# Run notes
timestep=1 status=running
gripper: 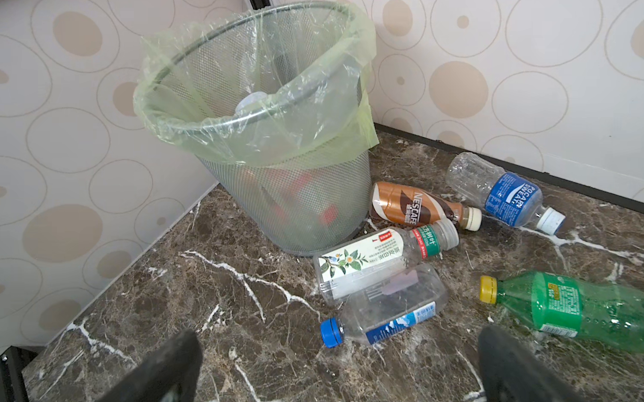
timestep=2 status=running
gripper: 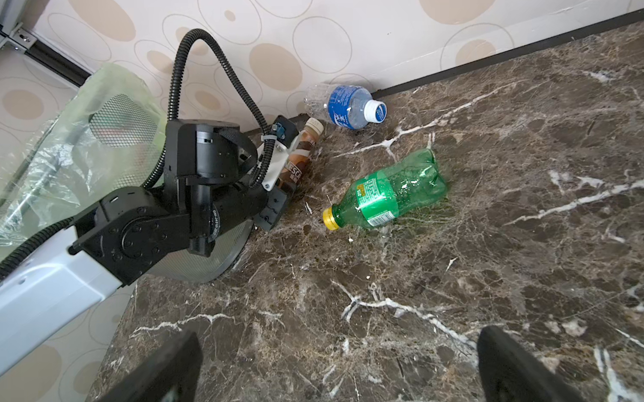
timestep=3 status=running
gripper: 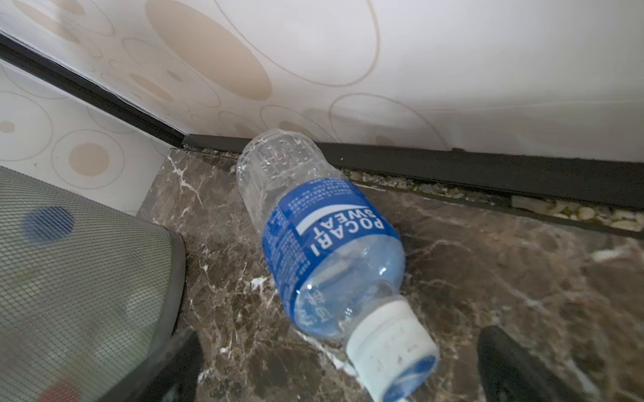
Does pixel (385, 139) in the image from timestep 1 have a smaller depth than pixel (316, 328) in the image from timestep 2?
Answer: No.
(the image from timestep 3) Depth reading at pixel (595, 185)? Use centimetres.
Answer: 11.9
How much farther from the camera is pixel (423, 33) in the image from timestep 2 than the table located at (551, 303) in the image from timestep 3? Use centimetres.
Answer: 30.2
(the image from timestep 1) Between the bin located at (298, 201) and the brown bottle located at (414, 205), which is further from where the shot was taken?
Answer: brown bottle
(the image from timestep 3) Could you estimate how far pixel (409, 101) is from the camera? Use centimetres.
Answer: 16.8
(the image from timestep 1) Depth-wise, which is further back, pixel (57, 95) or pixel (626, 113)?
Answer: pixel (57, 95)
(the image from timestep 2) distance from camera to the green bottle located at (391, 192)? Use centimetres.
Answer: 32.9
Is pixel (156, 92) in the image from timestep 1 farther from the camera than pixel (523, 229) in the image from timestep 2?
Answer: Yes.
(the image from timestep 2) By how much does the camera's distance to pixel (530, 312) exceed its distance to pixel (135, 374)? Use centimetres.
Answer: 17.7
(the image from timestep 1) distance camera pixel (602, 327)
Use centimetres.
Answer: 28.7
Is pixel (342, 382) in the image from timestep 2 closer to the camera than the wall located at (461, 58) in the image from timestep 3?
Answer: No.
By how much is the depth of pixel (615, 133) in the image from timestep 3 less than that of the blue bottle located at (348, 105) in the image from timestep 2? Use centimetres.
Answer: 31.2
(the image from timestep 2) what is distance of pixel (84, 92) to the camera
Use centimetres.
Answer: 33.1
